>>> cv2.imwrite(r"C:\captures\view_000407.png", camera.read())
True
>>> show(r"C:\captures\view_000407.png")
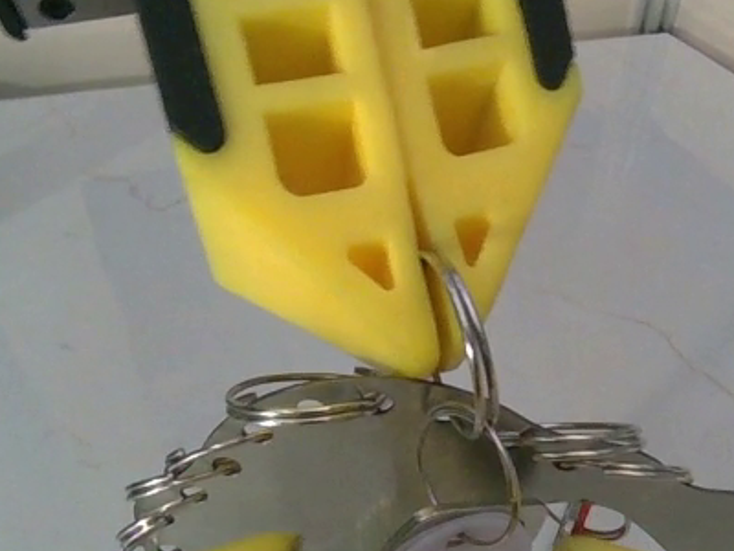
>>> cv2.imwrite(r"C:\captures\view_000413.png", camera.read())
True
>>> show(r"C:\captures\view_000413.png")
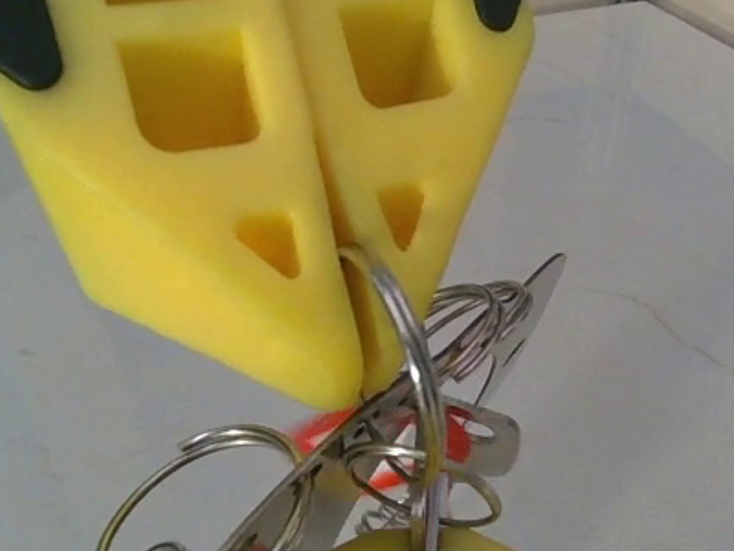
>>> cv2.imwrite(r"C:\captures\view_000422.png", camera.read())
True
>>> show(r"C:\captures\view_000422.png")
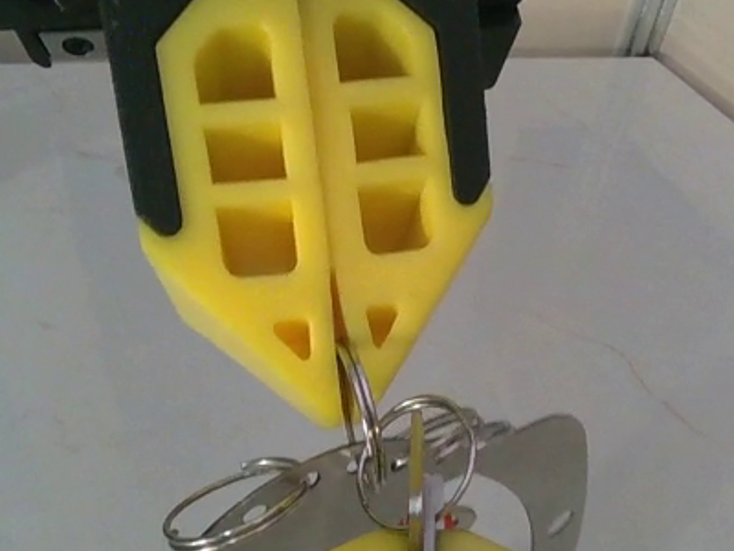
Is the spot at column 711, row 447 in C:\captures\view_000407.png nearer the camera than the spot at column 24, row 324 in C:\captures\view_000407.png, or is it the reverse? the spot at column 711, row 447 in C:\captures\view_000407.png
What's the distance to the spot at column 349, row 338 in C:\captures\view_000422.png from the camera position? approx. 0.104 m
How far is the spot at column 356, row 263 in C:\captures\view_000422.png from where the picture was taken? approx. 0.104 m
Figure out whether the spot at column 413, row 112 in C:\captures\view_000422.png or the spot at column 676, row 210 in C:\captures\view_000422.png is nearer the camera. the spot at column 413, row 112 in C:\captures\view_000422.png
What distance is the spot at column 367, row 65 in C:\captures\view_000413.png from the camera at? approx. 0.074 m
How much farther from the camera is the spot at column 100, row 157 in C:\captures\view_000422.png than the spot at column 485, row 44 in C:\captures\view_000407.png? 0.438 m
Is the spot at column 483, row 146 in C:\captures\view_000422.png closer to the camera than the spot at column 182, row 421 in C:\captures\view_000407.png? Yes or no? yes
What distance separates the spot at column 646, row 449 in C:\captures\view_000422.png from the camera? approx. 0.365 m
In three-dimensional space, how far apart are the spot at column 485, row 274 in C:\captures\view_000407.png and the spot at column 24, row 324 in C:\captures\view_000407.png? approx. 0.374 m
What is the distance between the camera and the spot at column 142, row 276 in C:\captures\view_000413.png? approx. 0.070 m
